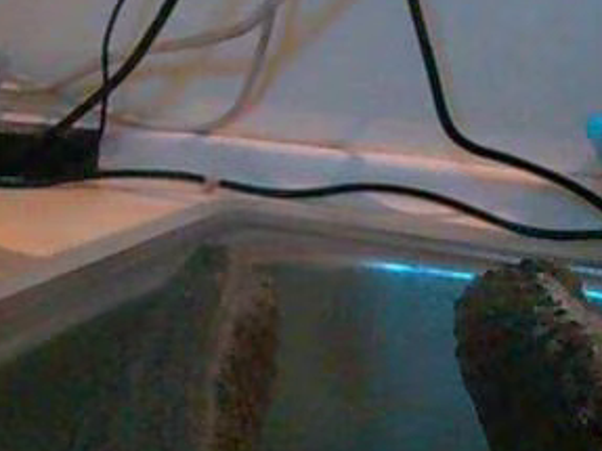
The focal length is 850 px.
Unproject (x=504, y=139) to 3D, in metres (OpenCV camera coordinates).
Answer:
(0.122, -0.052, 0.507)

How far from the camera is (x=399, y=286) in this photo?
17.81 inches

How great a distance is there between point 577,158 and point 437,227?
92 mm

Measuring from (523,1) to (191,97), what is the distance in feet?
0.761

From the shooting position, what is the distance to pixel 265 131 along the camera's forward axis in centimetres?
57.4

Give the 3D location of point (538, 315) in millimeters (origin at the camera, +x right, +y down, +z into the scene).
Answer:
(24, 9, 84)

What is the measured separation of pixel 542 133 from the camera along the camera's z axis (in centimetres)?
49.7

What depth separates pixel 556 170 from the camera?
0.500m

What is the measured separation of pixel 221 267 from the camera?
94mm

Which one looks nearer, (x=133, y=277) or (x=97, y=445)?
(x=97, y=445)

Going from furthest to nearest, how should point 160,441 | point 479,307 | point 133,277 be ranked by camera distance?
point 133,277 > point 479,307 > point 160,441

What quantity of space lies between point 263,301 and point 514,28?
432mm

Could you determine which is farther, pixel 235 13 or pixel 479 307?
pixel 235 13

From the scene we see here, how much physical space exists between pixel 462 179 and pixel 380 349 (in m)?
0.126

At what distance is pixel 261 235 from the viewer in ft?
1.594

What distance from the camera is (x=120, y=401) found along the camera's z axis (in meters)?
0.070

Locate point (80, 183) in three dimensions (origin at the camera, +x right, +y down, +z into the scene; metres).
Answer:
(-0.152, -0.029, 0.588)

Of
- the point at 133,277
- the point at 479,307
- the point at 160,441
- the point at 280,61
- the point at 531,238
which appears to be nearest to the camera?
the point at 160,441

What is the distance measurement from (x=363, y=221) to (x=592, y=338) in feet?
1.437

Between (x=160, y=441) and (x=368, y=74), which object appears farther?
(x=368, y=74)

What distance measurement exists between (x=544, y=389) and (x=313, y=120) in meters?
0.487

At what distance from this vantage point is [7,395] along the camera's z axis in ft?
1.030

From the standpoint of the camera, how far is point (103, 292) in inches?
15.43
